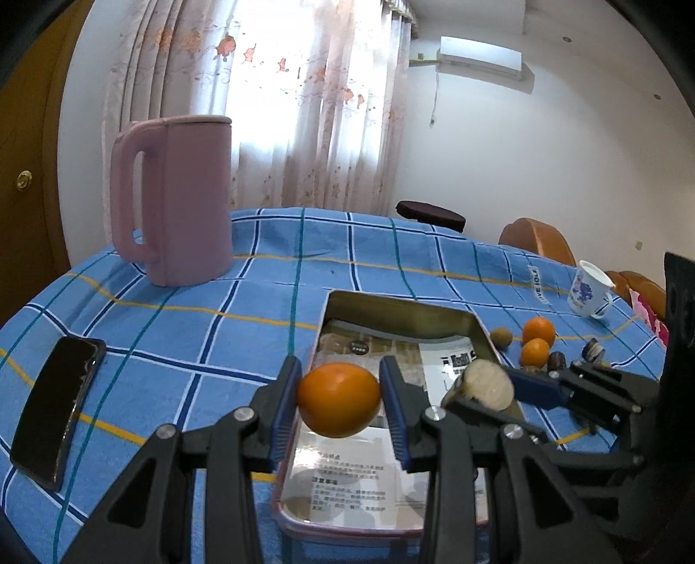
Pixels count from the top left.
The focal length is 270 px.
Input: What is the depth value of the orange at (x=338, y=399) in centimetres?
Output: 10.0 cm
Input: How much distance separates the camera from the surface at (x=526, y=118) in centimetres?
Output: 156.9 cm
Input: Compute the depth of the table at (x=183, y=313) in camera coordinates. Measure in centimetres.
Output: 24.9 cm
